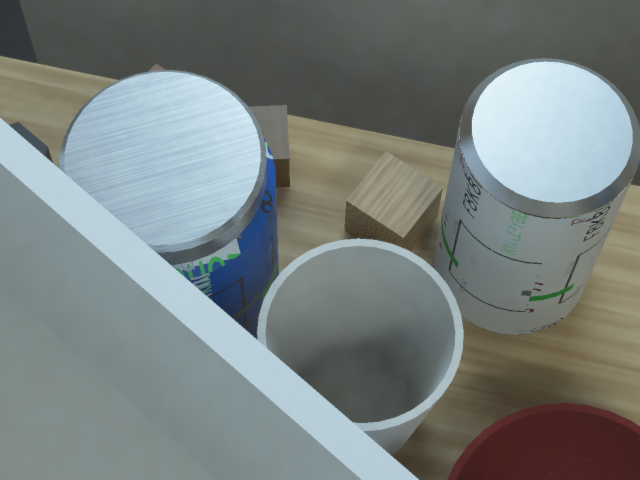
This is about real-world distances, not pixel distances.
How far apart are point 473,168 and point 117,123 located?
12.9 centimetres

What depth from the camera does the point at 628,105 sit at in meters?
0.545

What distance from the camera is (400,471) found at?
1.423ft

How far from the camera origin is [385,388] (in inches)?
24.40

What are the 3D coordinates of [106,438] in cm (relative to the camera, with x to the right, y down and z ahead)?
(-8.7, 8.1, 61.0)

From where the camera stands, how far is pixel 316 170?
0.667 meters

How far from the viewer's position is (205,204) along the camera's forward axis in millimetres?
522

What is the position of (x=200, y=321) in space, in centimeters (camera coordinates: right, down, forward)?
(-3.6, 2.5, 45.3)

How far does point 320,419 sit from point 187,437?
152 mm

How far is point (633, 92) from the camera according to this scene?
1181 millimetres

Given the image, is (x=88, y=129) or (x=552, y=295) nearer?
(x=88, y=129)

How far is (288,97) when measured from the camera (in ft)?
4.296

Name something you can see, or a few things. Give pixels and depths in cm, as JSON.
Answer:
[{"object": "cube", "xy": [393, 204], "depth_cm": 62.7}, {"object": "cup", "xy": [366, 333], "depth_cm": 61.3}]

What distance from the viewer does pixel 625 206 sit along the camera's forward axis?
0.661 m

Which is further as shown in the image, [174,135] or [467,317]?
[467,317]

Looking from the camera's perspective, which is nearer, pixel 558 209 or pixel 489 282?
pixel 558 209

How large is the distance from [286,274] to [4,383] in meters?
0.144

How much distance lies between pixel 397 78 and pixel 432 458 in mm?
668
